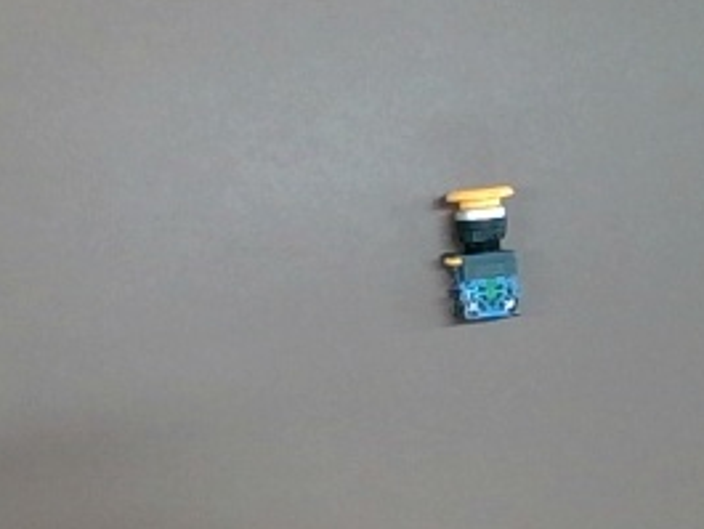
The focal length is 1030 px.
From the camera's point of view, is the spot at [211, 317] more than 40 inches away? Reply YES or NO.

NO

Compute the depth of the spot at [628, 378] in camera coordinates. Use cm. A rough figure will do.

67 centimetres

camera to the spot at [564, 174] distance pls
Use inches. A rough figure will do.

26 inches

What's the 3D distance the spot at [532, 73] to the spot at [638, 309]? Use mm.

160 millimetres

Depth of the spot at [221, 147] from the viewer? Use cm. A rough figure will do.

63 centimetres

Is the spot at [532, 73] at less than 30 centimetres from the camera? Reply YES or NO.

NO

